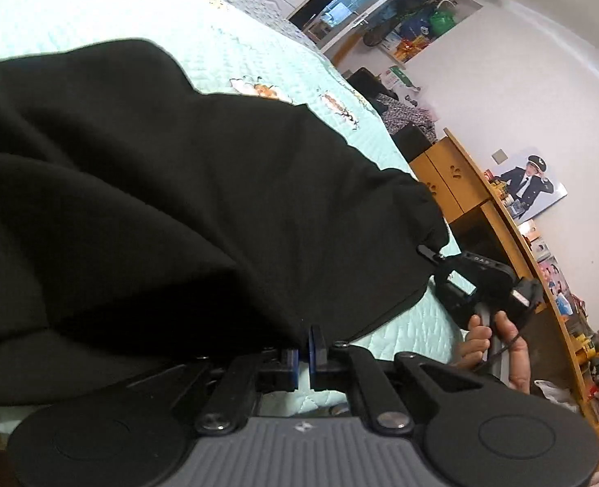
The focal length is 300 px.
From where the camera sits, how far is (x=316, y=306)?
7.70 inches

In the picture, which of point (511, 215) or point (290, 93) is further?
point (511, 215)

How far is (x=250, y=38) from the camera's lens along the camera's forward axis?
1.684 ft

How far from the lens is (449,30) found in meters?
1.832

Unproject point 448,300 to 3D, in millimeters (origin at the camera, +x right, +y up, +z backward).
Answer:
(202, -75, -368)

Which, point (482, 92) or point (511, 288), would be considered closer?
point (511, 288)

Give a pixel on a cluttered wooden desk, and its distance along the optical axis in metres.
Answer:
[450, 174], 1.282 metres

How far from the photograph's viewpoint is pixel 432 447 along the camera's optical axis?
1.84 inches

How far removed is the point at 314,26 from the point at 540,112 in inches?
77.27

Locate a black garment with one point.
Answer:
(185, 195)

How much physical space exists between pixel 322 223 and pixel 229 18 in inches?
23.28

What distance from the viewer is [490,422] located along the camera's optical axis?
0.165ft

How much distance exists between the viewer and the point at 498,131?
149.8 cm

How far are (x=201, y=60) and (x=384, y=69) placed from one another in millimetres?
2442

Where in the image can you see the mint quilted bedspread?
(104, 19)

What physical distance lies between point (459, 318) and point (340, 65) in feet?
9.314

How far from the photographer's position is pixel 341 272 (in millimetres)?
234

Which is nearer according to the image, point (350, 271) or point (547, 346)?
point (350, 271)

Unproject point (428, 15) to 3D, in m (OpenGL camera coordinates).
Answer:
(1.116, 2.031, -1.925)

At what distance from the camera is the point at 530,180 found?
132.2 cm
